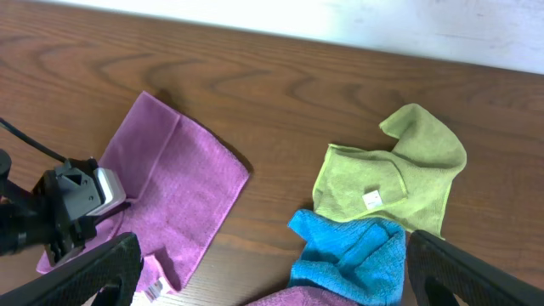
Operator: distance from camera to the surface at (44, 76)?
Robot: 46.6 cm
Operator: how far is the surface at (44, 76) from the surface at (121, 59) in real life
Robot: 13.5 cm
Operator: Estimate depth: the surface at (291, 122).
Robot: 44.1 cm
